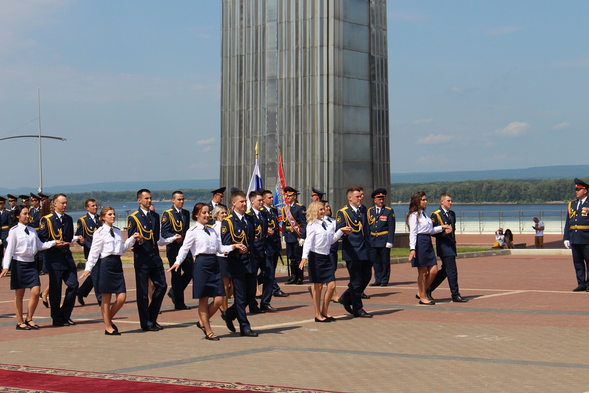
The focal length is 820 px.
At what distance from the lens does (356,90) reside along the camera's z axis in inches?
1064

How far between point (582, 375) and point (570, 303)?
5.84m

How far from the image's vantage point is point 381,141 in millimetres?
27812

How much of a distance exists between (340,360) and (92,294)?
856cm

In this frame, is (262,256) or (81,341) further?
(262,256)

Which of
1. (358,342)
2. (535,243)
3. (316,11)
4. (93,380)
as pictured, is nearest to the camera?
(93,380)

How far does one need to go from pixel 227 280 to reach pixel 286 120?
16324mm

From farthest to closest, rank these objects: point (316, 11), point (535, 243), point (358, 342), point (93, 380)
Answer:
point (535, 243) > point (316, 11) > point (358, 342) > point (93, 380)

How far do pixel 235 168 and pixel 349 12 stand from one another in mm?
6574

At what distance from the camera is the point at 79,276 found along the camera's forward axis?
20.4m

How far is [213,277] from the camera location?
399 inches

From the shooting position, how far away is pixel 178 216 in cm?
1370

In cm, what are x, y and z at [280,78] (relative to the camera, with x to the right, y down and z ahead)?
(-46, -390, 2711)

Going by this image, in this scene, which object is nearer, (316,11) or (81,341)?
(81,341)

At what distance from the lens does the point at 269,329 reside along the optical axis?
10.9 metres

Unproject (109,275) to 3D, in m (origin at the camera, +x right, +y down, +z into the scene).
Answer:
(-2.40, 1.03, 10.62)

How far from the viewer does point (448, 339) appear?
31.9 ft

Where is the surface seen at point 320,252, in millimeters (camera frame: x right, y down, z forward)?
(357, 779, 11391)

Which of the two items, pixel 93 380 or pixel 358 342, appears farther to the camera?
pixel 358 342

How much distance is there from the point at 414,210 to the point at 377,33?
50.3ft

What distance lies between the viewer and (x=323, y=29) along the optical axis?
26.2m

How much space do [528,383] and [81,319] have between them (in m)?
7.41

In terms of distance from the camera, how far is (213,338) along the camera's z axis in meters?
9.99
